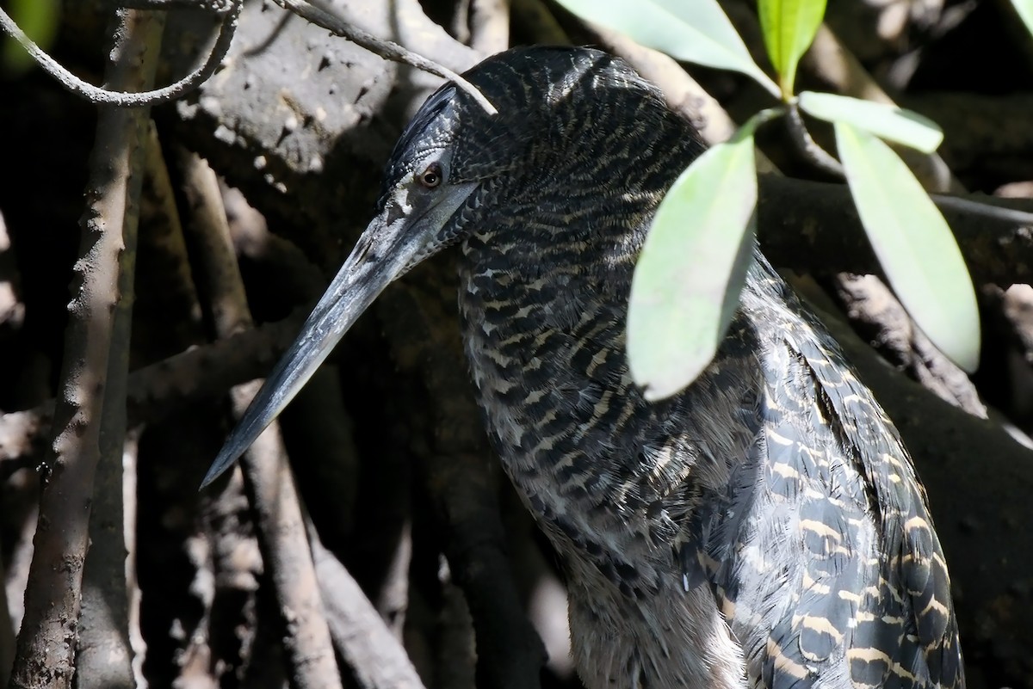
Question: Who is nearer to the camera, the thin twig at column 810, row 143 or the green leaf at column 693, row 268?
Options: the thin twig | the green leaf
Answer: the green leaf

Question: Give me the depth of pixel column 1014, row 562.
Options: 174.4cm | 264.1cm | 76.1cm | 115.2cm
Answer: 76.1cm

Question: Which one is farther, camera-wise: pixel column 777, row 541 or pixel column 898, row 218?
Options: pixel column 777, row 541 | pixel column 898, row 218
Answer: pixel column 777, row 541

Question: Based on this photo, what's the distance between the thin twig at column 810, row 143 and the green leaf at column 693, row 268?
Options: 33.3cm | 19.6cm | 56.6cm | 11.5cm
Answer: 11.5cm

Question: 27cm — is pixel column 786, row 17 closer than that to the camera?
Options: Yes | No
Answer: No

